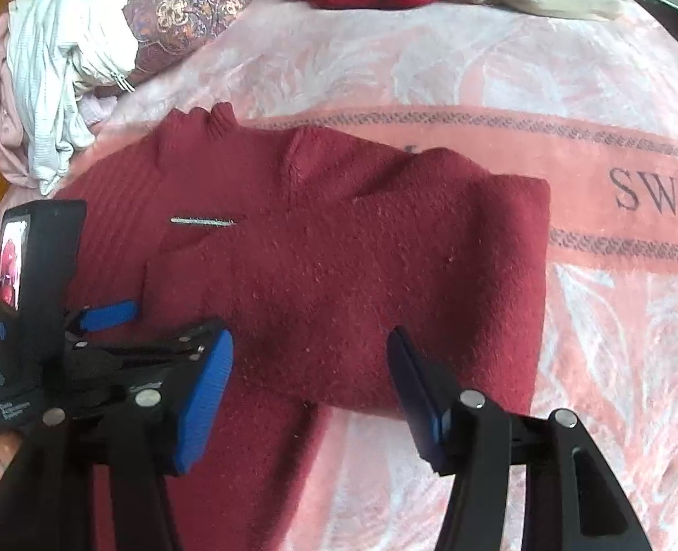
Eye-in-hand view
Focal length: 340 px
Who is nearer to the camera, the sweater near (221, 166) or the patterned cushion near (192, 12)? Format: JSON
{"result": "sweater"}
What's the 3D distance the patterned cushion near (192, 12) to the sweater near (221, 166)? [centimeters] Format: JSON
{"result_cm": 33.6}
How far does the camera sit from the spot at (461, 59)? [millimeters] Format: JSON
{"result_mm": 296}
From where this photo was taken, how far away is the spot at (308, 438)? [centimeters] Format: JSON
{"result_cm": 17.8}
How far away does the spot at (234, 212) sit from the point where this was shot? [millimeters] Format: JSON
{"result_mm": 260}
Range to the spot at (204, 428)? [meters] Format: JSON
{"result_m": 0.081}
